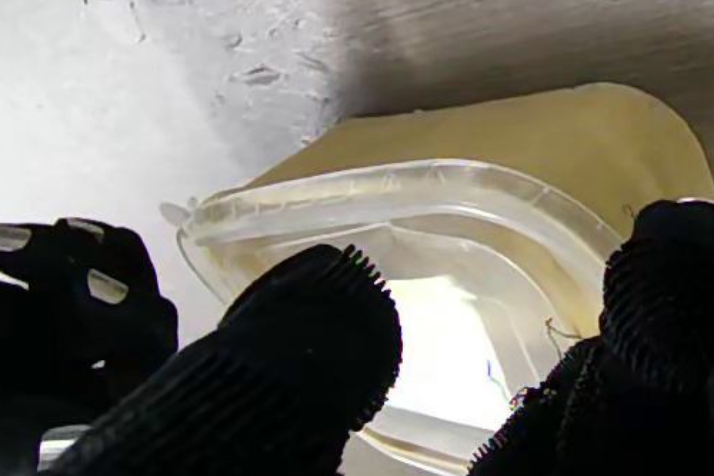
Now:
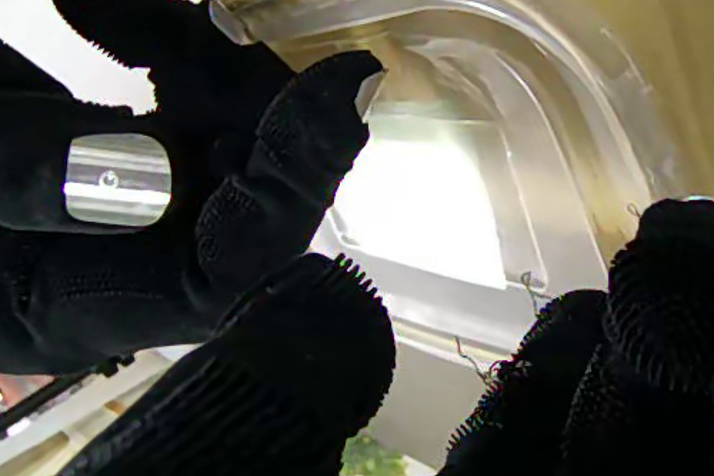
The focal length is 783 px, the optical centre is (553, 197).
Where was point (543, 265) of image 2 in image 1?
hidden
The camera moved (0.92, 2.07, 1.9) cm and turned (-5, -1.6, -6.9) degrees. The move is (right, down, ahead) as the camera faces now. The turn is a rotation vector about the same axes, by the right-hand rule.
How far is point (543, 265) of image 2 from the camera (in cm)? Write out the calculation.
Match in image 1: hidden, so can't triangulate
Depth by eye ≈ 17.1 cm
